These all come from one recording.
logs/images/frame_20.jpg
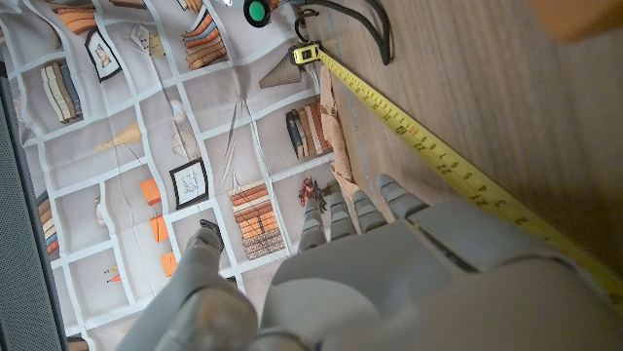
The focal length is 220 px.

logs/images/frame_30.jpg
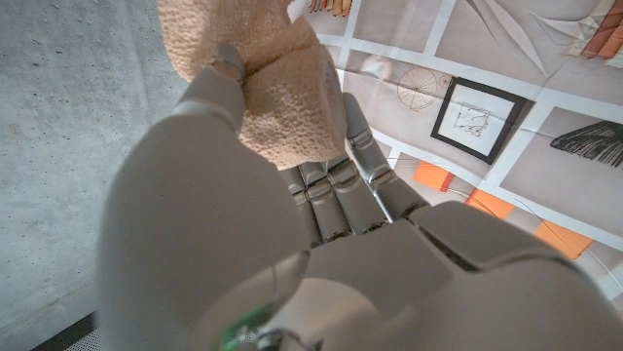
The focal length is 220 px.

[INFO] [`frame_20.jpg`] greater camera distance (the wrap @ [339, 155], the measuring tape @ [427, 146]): The wrap.
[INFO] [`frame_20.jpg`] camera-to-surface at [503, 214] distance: 3.8 inches.
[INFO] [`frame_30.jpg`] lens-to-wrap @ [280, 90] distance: 4.0 inches.
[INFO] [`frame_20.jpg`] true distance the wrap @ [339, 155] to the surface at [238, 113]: 13.2 inches.
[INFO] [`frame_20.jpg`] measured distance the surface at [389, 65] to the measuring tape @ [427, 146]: 3.1 inches.
